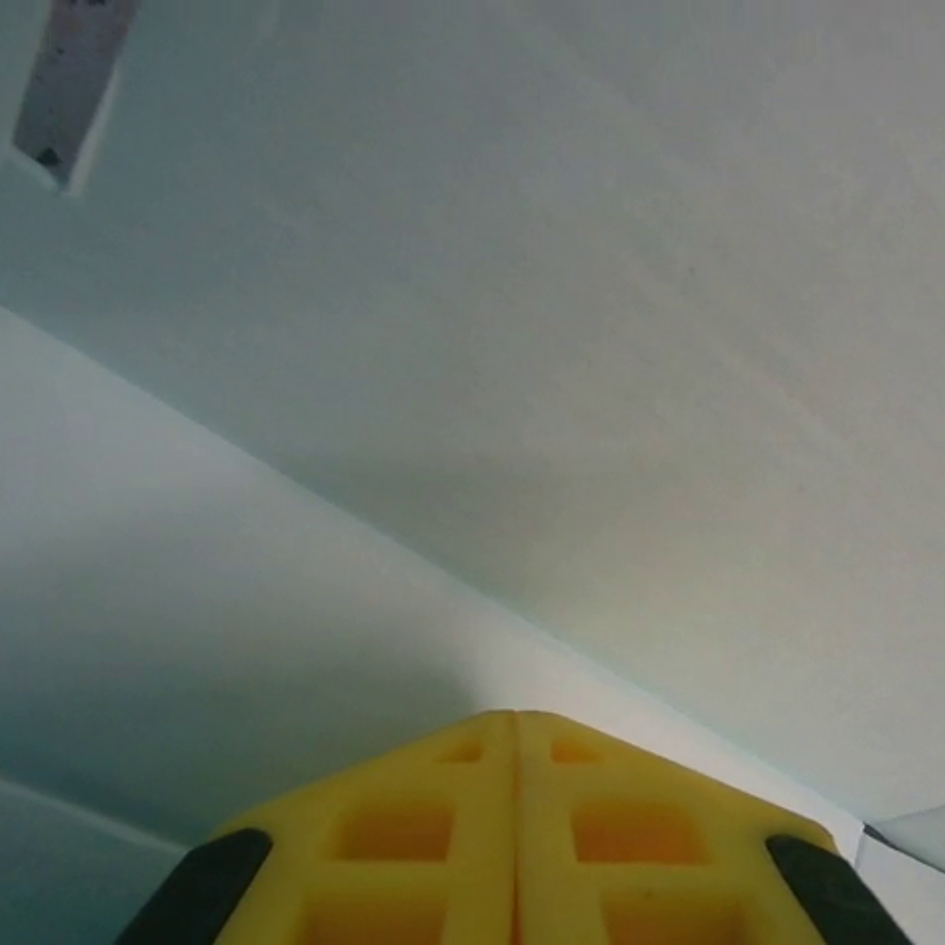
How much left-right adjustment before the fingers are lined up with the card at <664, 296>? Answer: 0.5 inches to the right, more or less.
